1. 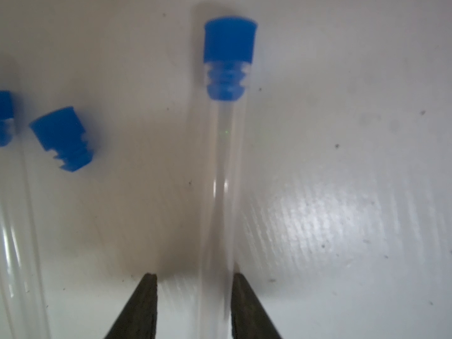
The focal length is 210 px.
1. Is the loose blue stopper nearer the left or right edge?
Left
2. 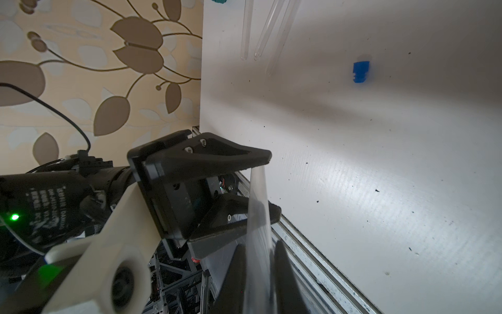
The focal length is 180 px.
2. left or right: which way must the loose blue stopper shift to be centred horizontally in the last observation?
Left
